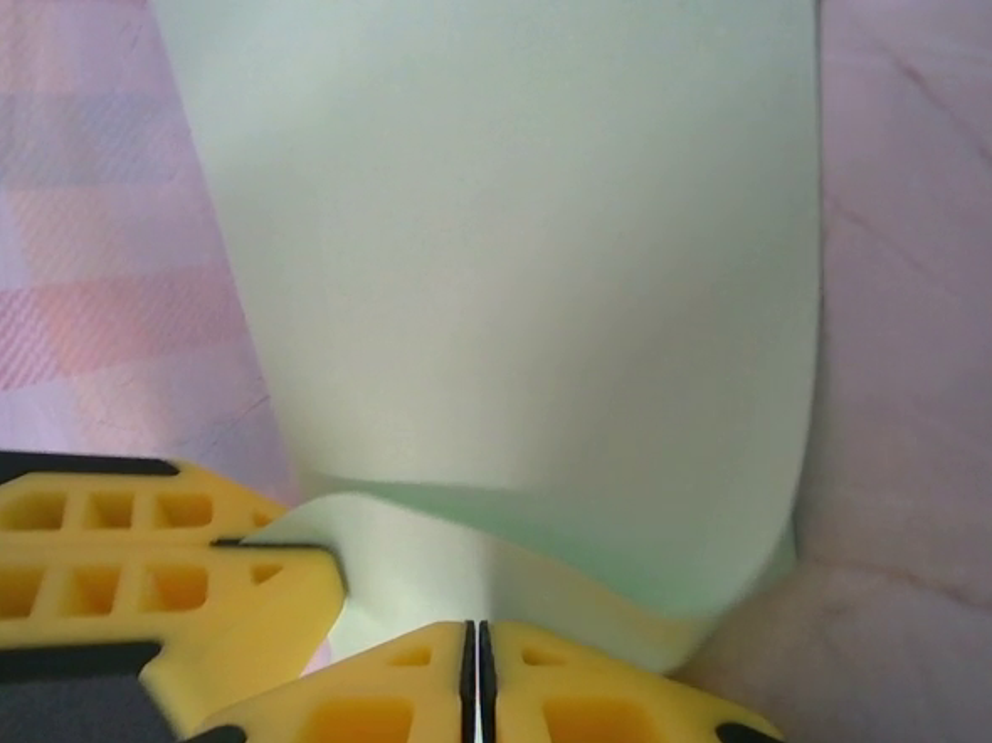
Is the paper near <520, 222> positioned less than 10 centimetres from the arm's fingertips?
yes
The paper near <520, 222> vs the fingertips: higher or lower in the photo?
higher
